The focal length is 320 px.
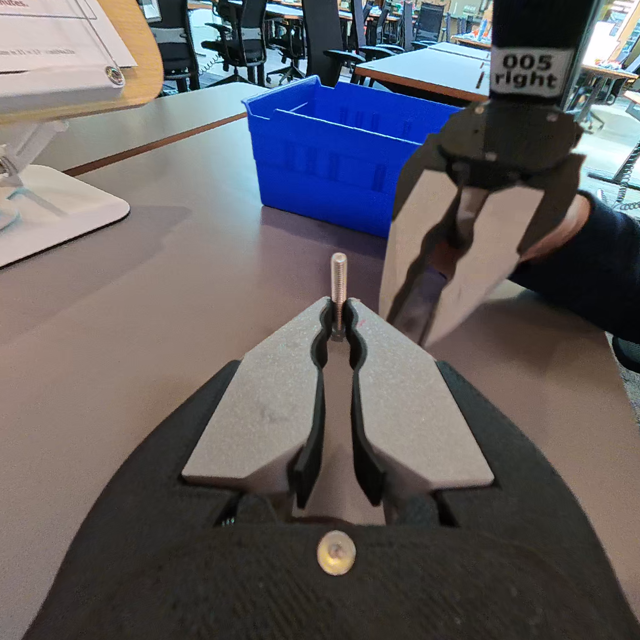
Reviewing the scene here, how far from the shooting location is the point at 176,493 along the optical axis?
0.06 metres

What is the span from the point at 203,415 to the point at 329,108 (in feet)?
1.67

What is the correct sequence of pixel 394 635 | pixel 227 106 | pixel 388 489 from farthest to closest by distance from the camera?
pixel 227 106
pixel 388 489
pixel 394 635

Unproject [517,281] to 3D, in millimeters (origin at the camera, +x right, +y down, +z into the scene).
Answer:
(183, -36, 285)

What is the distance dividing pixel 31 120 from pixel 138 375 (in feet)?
0.60

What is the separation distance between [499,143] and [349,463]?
0.20 metres

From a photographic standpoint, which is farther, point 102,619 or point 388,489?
point 388,489

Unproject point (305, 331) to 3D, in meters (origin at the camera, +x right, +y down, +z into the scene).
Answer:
(-0.004, 0.004, 0.108)

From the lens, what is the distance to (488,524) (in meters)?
0.05

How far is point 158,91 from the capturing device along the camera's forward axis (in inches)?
11.90

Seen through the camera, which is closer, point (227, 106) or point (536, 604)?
point (536, 604)

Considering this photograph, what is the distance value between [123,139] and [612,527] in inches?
25.85

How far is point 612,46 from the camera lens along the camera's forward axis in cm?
462.4

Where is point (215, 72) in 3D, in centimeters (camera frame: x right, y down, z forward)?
(-118.6, -286.0, 387.9)

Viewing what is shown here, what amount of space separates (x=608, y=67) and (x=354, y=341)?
6364 mm

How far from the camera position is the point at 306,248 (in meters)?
0.33

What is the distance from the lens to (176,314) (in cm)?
24.9

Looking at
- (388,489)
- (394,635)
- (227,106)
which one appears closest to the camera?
(394,635)

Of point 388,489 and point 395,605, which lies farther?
point 388,489

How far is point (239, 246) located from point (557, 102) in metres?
0.26

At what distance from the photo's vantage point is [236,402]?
0.269 ft

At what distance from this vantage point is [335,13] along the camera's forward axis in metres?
2.07

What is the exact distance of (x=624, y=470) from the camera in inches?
7.34
